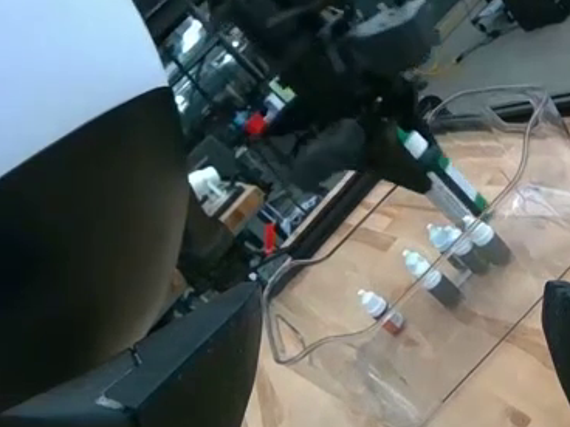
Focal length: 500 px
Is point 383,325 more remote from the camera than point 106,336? Yep
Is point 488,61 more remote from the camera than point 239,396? Yep
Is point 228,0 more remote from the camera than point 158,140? Yep
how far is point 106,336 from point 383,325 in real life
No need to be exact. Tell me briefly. I get 31 centimeters.
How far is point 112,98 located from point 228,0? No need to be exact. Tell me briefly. 26 centimeters
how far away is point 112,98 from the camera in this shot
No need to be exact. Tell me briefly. Somewhere near 12 centimeters.
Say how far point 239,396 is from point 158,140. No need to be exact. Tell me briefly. My estimate is 7 centimeters.
